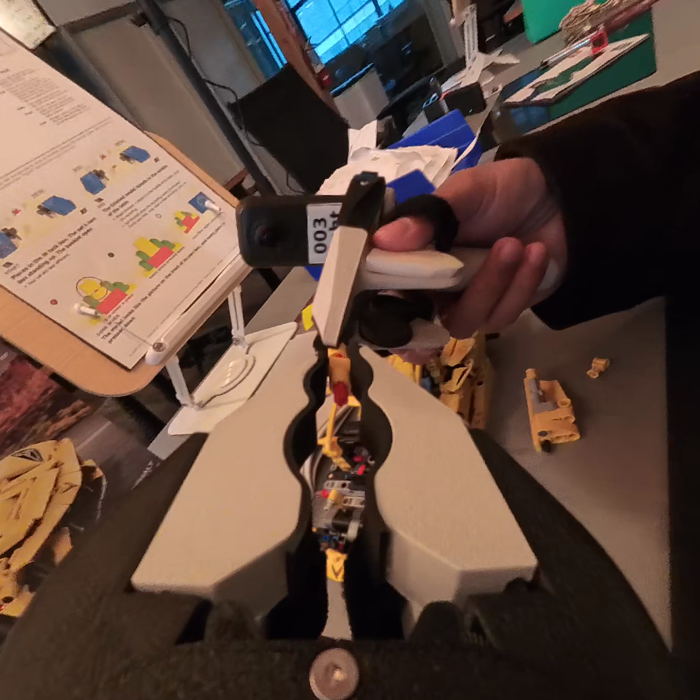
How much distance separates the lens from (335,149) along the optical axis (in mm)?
1610

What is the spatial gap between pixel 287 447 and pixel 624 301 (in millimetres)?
260

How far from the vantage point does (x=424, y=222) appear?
0.20m

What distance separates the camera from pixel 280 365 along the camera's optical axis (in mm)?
582

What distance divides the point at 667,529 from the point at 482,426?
12.5 cm

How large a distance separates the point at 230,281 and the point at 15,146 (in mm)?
274

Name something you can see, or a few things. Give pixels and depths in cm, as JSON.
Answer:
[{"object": "tilted wooden stand", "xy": [37, 317], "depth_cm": 42.3}, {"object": "grey counter", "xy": [597, 499], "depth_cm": 22.5}, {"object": "red pin", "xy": [341, 395], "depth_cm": 13.2}]

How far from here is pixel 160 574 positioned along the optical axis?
0.06m

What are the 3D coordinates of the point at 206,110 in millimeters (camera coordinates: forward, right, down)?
(4924, -1644, -2672)

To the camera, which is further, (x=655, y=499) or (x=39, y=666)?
(x=655, y=499)

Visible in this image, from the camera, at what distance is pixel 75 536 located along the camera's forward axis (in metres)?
0.38

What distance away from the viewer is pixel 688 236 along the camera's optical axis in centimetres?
23.2

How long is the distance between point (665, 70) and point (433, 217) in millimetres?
664

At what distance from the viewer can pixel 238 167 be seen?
201.69 inches

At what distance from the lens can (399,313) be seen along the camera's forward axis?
0.21 meters

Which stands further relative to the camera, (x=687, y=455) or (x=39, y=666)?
(x=687, y=455)

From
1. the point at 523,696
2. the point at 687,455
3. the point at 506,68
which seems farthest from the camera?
the point at 506,68

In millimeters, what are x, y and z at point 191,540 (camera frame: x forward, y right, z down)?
(67, -27, 33)
